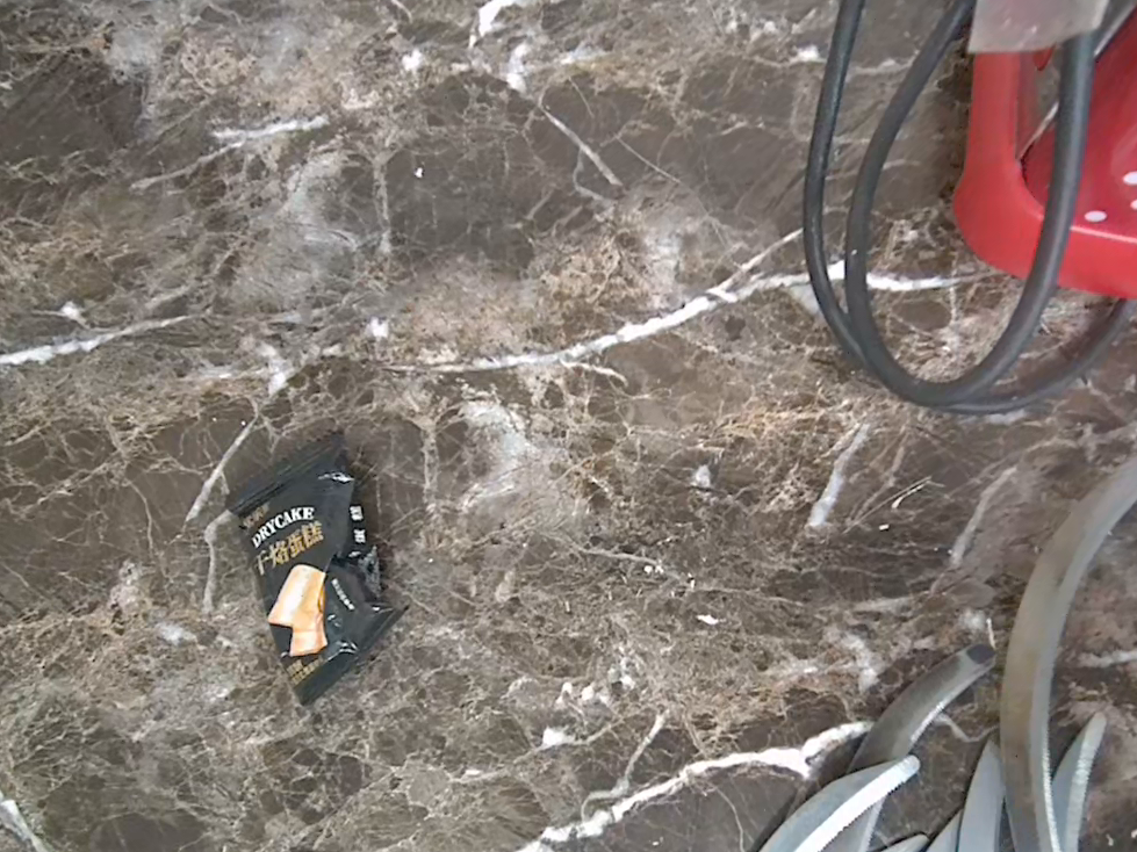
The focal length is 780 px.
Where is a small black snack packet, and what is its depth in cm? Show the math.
Location: (302, 513)
Endpoints: (282, 463), (351, 669)
Size in pixels = √((351 − 282)² + (669 − 463)²) = 217 px
Physical size ≈ 7.6 cm
Distance from the camera = focal length × physical size / size in pixels = 780 × 7.6 / 217 = 27.3 cm
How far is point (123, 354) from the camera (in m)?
0.311
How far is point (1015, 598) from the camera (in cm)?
28.7
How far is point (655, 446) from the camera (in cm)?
29.8
